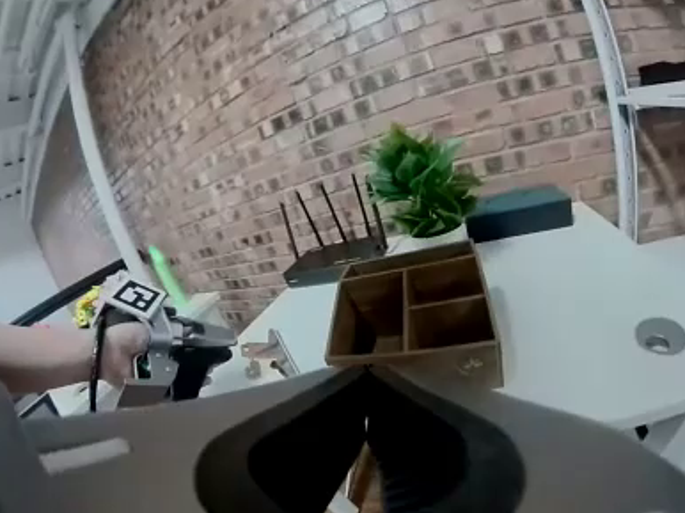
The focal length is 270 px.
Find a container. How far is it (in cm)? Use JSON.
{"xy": [416, 361], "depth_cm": 26.2}
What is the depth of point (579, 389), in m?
0.209
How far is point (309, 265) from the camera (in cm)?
68.0
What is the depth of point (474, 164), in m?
0.664
